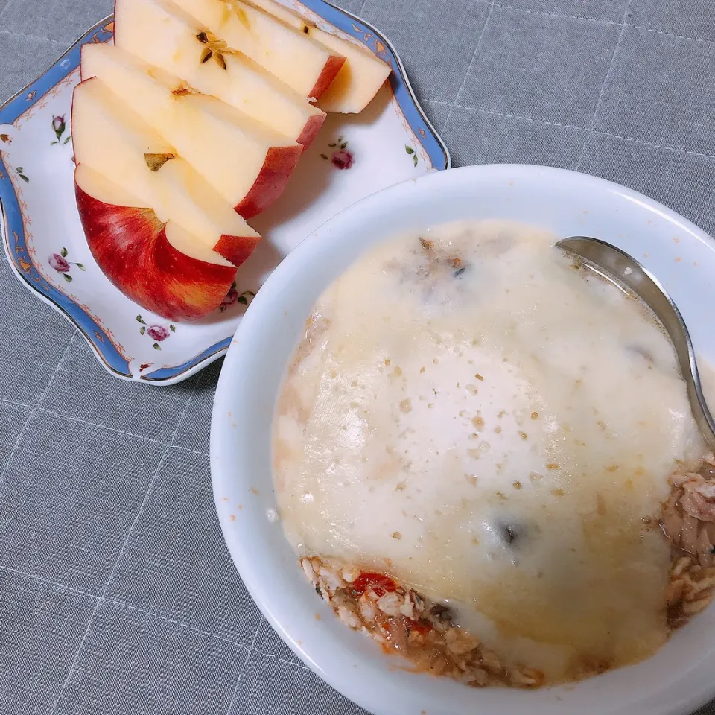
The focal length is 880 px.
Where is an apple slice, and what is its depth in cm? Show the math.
Pixel: (200, 129)
Endpoints: (83, 46), (284, 188)
Apparent size = √((284 − 83)² + (188 − 46)²) = 246 px
True size ≈ 7.5 cm
Depth = focal length × true size ÷ apparent size = 880 × 7.5 ÷ 246 = 26.8 cm
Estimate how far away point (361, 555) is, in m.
0.222
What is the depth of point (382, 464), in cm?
22.4
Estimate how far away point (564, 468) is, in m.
0.220
